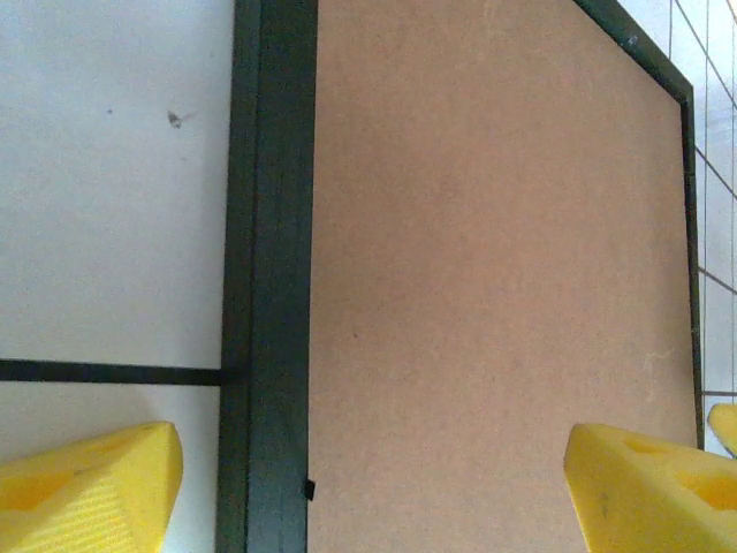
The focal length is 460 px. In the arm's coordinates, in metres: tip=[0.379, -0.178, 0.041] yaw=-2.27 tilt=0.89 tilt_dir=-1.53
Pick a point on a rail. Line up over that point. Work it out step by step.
Rail: at (271, 230)
Where the gripper would land: (312, 426)
Gap right in the image ≈ -0.012 m
Gap up in the image ≈ 0.046 m
Image right, in the arm's axes = (cos(yaw), sin(yaw)) = (cos(-2.27), sin(-2.27)) = (-0.644, -0.765)
Image up, in the arm's axes = (-sin(yaw), cos(yaw)) = (0.765, -0.644)
Move = gap right · image right + gap up · image up = -0.012 · (-0.644, -0.765) + 0.046 · (0.765, -0.644) = (0.043, -0.020) m
Target = tip + move = (0.379, -0.178) + (0.043, -0.020) = (0.422, -0.198) m
Length of the move = √(0.043² + (-0.020)²) = 0.047 m
Lined up to begin with (within 0.02 m)? 0.047 ≥ 0.02, so no
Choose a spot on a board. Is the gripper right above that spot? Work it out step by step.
Board: at (495, 255)
Where the gripper would land: (312, 426)
Gap right in the image ≈ 0.086 m
Gap up in the image ≈ 0.050 m
Image right, in the arm's axes = (cos(yaw), sin(yaw)) = (cos(-2.27), sin(-2.27)) = (-0.644, -0.765)
Image up, in the arm's axes = (-sin(yaw), cos(yaw)) = (0.765, -0.644)
Move = gap right · image right + gap up · image up = 0.086 · (-0.644, -0.765) + 0.050 · (0.765, -0.644) = (-0.017, -0.098) m
Target = tip + move = (0.379, -0.178) + (-0.017, -0.098) = (0.362, -0.276) m
Length of the move = √((-0.017)² + (-0.098)²) = 0.099 m
Lined up (within 0.02 m)? 0.099 ≥ 0.02, so no
